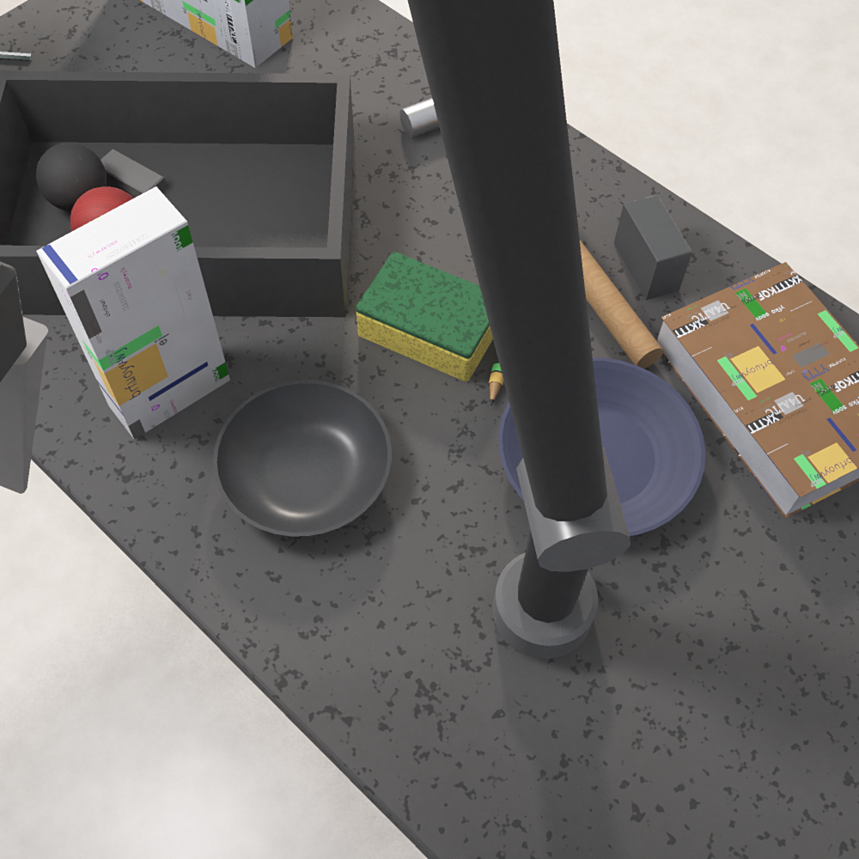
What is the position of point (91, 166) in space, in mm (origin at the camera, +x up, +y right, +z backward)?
(218, -280, -902)

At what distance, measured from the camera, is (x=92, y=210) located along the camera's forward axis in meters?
0.866

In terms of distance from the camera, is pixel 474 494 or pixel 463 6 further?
pixel 474 494

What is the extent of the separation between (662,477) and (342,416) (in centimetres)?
24.5

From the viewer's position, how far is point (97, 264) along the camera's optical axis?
67.7cm

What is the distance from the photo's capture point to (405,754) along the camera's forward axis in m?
0.715

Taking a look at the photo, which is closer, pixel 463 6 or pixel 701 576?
pixel 463 6

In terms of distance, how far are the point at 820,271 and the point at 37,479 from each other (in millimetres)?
1254

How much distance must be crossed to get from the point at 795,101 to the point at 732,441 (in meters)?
1.339

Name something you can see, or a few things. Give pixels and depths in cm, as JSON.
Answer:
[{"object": "ball", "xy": [69, 173], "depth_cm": 89.2}, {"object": "bowl", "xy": [302, 458], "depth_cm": 82.0}]

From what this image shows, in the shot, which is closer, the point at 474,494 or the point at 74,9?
the point at 474,494

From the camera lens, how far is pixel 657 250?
0.864 metres

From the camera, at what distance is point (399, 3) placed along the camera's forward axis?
207.2cm

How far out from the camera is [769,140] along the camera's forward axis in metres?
1.905

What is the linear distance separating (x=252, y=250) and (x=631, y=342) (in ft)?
0.995

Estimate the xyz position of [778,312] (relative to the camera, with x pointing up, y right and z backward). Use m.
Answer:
(0.092, 0.274, -0.855)

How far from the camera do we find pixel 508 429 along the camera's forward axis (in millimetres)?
817

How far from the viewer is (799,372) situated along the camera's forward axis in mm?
827
